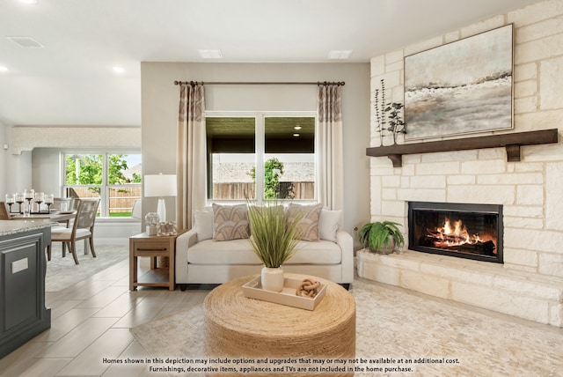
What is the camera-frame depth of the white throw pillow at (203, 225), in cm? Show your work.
Edge pixels: (201, 209), (201, 241)
Physical span parallel to the image plane ≈ 37.0 cm
Span in the image = 241 - 209 = 32 px
Focal length ≈ 290 px
Depth = focal length * physical span / span in the image = 290 * 37.0 / 32 = 335.3 cm
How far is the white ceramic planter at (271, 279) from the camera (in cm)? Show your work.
Edge pixels: (272, 268), (272, 291)
Physical span parallel to the image plane ≈ 14.8 cm
Span in the image = 291 - 268 = 23 px
Depth = focal length * physical span / span in the image = 290 * 14.8 / 23 = 186.6 cm
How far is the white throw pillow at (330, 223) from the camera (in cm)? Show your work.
Edge pixels: (330, 210), (330, 241)
Physical span parallel to the image plane ≈ 36.7 cm
Span in the image = 241 - 210 = 31 px
Depth = focal length * physical span / span in the image = 290 * 36.7 / 31 = 343.3 cm
